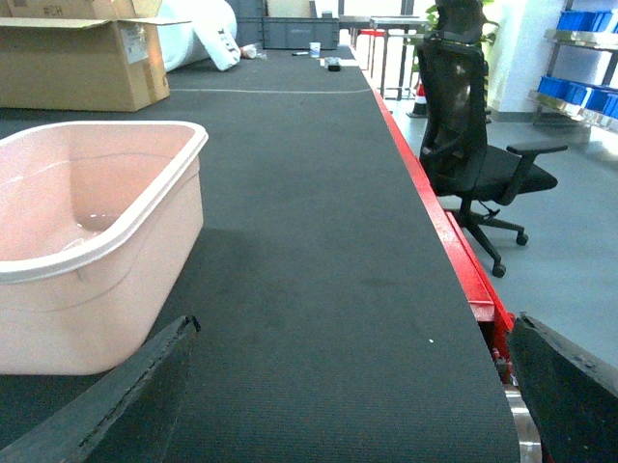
- Camera-to-point at (455, 390) range, in centimeters? Digits only.
= 34.1
- If you measured from the camera, would the point at (431, 310) or the point at (259, 137) be closer?
= point at (431, 310)
- Give a pixel on the black chair, and its distance along the optical axis in centimeters.
= (473, 145), 164.4 cm
